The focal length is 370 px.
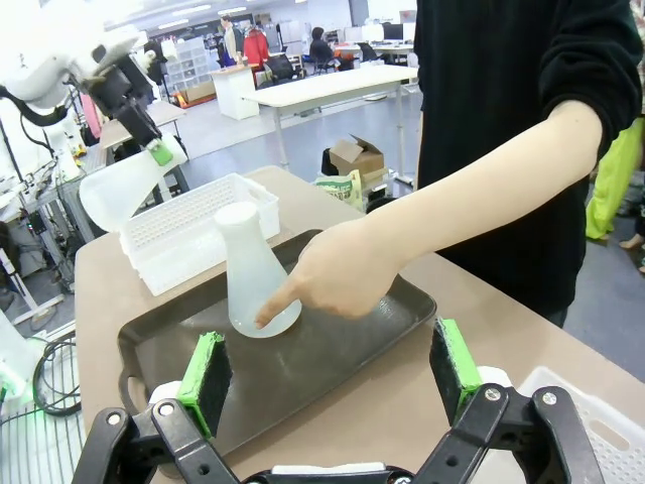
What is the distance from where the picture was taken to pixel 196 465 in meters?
0.074

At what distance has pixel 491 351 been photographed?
16.19 inches

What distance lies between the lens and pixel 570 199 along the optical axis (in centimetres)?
42.4

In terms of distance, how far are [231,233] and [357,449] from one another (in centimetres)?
27.1

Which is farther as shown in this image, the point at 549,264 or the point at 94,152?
the point at 94,152

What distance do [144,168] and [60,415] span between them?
0.522 metres

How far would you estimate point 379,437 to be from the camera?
1.138 feet

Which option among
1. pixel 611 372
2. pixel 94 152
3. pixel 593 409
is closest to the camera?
pixel 593 409

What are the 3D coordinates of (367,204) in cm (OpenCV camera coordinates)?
(29.3, -31.7, 241.0)

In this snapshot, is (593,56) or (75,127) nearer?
(593,56)

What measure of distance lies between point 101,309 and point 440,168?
64.2 cm

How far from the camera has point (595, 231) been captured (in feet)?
5.835

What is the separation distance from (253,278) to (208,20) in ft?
21.330

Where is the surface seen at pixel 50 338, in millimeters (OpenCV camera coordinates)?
(-676, 214, 709)

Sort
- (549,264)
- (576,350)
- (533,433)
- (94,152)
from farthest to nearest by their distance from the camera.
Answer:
(94,152)
(549,264)
(576,350)
(533,433)

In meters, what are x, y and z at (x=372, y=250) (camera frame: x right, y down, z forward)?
(0.041, -0.001, 0.304)

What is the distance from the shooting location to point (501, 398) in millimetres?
88

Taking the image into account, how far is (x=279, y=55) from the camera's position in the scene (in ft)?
17.477

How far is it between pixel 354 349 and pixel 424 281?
16.5 cm

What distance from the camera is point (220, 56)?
5703 mm

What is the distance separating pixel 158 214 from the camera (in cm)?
71.9

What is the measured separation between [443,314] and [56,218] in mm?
2681

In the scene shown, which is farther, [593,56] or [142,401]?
[142,401]
